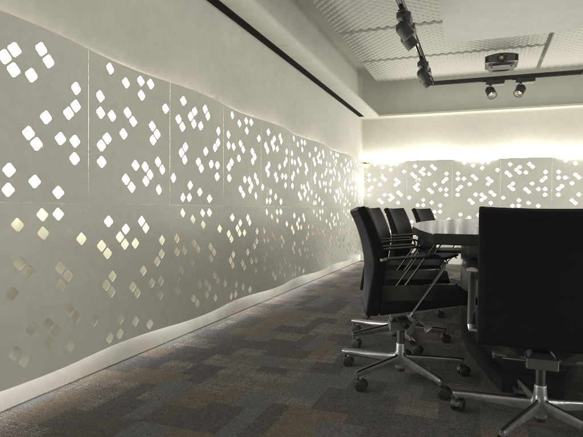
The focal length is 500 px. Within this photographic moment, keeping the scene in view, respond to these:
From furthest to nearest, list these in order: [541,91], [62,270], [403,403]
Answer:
1. [541,91]
2. [62,270]
3. [403,403]

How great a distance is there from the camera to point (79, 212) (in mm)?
2096

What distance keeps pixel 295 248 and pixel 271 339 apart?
176 cm

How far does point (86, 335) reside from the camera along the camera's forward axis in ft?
7.01

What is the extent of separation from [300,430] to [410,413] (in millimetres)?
429

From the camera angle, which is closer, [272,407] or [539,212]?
[539,212]

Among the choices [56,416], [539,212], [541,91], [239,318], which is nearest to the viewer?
[539,212]

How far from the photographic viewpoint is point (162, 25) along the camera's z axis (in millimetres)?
2712

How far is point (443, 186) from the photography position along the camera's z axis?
22.2 ft

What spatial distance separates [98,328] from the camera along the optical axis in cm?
221

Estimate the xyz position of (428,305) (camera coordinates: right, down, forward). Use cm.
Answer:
(55, 35, 203)

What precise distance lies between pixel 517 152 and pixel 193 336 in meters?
5.29

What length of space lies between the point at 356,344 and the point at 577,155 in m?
5.09

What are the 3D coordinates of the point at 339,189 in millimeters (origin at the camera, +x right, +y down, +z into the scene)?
(553, -335, 5875)

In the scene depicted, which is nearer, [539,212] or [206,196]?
[539,212]

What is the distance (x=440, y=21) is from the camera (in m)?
4.73

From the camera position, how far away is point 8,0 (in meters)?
1.83

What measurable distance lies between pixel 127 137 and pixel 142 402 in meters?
1.18

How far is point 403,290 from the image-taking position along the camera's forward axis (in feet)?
7.34

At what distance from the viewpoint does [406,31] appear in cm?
335

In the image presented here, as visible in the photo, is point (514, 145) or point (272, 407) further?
point (514, 145)

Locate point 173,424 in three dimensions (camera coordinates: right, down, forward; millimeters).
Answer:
(-403, 706, 1733)

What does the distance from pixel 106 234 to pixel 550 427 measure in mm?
1894
